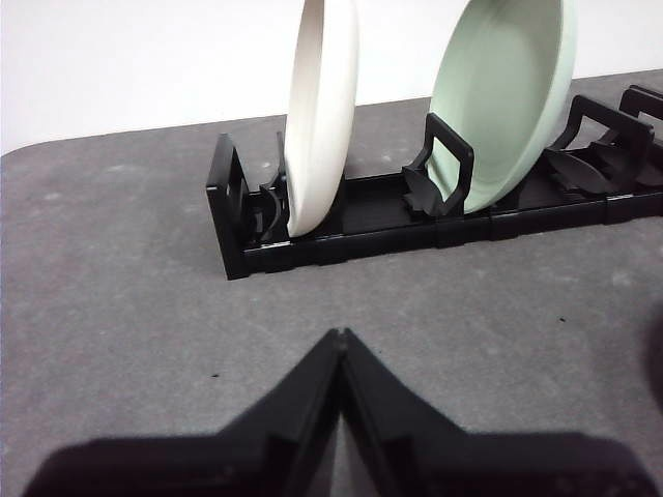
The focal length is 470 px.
Q: Camera distance of the point at (605, 366)?
A: It's 10.6 in away.
Q: So which is further, the point at (580, 156) or the point at (21, 476)?
A: The point at (580, 156), I'd say.
Q: distance the point at (21, 476) and the point at (194, 303)
A: It comes to 5.6 in.
Q: Work out how far the point at (275, 312) is from the camera's viewpoint.
A: 13.0 in, roughly.
